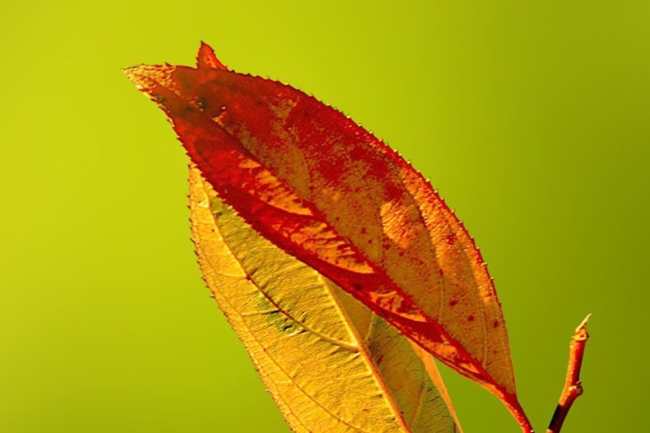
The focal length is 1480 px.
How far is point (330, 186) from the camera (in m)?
0.164
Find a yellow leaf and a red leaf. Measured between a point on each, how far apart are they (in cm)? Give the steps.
Yellow leaf: pixel (349, 391), depth ≈ 18.2 cm
Red leaf: pixel (338, 207), depth ≈ 16.4 cm
Offset in the image plane ≈ 2.2 cm
Depth offset = 18.2 − 16.4 = 1.8 cm
Distance = √(offset in the image plane² + depth offset²) = √(2.2² + 1.8²) = 2.8 cm
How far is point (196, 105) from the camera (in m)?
0.157
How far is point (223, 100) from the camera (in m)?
0.158
